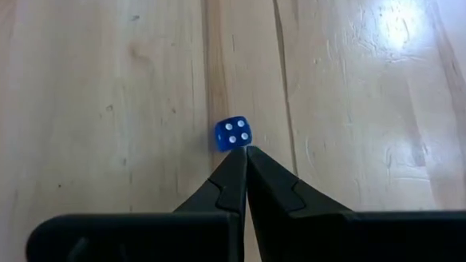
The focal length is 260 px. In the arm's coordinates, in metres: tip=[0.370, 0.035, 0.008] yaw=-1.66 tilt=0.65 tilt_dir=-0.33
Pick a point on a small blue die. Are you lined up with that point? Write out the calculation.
Small blue die: at (233, 133)
Spot straight below the gripper: (239, 165)
Gap right in the image ≈ -0.005 m
Gap up in the image ≈ 0.014 m
Image right, in the arm's axes = (cos(yaw), sin(yaw)) = (cos(-1.66), sin(-1.66)) = (-0.089, -0.996)
Image up, in the arm's axes = (-sin(yaw), cos(yaw)) = (0.996, -0.089)
Move = gap right × image right + gap up × image up = -0.005 × (-0.089, -0.996) + 0.014 × (0.996, -0.089) = (0.014, 0.004) m
Target = tip + move = (0.370, 0.035) + (0.014, 0.004) = (0.384, 0.039) m
Length of the move = √(0.014² + 0.004²) = 0.015 m
Lined up (within 0.02 m)? 0.015 < 0.02, so yes
